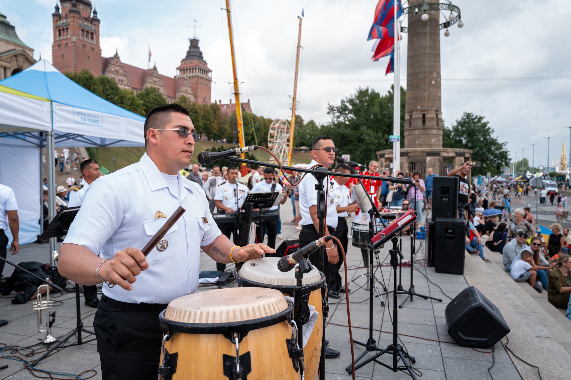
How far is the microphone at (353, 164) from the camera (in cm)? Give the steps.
Edges: (337, 158), (364, 168)
Physical span parallel to the image plane ≈ 26.7 cm
Span in the image = sqrt((364 - 337)^2 + (168 - 158)^2) = 29 px
Focal length ≈ 370 px
Depth = focal length * physical span / span in the image = 370 * 26.7 / 29 = 340.7 cm
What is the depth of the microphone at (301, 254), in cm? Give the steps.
Edges: (277, 265), (332, 236)
Physical span parallel to the image plane ≈ 32.7 cm
Span in the image = sqrt((332 - 277)^2 + (265 - 236)^2) = 62 px
Depth = focal length * physical span / span in the image = 370 * 32.7 / 62 = 195.1 cm
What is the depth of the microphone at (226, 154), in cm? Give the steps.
Edges: (197, 156), (257, 149)
Physical span parallel to the image plane ≈ 40.3 cm
Span in the image = sqrt((257 - 197)^2 + (156 - 149)^2) = 60 px
Depth = focal length * physical span / span in the image = 370 * 40.3 / 60 = 248.5 cm
